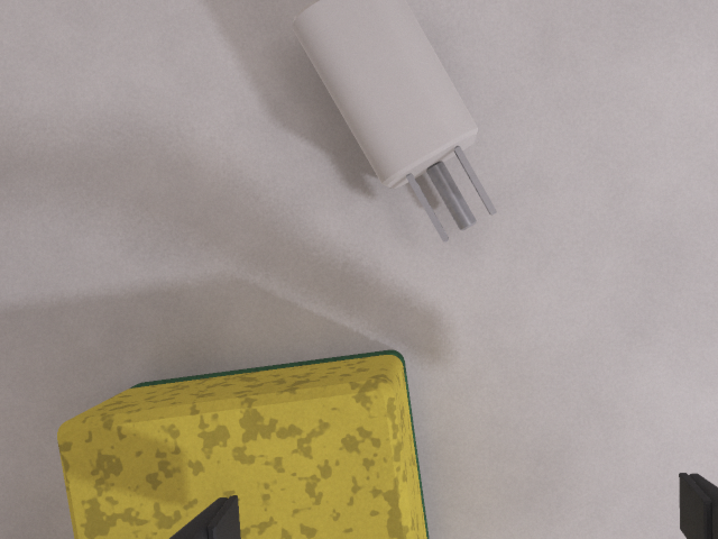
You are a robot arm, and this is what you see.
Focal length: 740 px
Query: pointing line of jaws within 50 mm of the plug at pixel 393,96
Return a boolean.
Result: false
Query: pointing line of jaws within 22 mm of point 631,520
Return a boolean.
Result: false
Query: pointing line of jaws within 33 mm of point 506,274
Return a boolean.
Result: false
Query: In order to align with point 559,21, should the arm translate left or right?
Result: right
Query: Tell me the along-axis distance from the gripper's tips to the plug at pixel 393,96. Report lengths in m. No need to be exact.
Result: 0.02
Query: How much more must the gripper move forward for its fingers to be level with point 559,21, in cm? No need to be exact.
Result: 5
